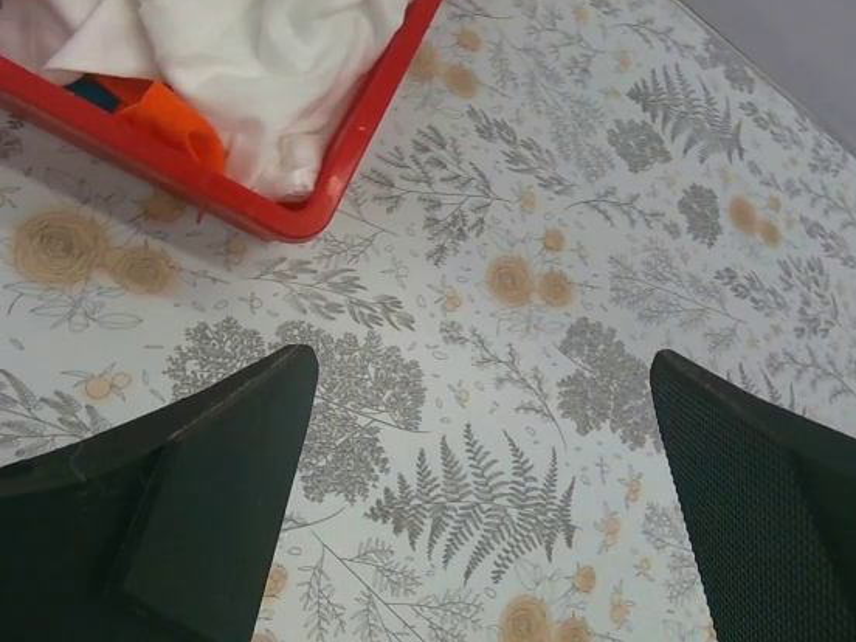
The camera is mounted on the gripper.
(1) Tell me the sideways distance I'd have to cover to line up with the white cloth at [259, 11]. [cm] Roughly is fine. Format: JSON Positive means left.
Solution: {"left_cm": 12}
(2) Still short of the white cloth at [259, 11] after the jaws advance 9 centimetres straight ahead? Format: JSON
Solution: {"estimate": true}
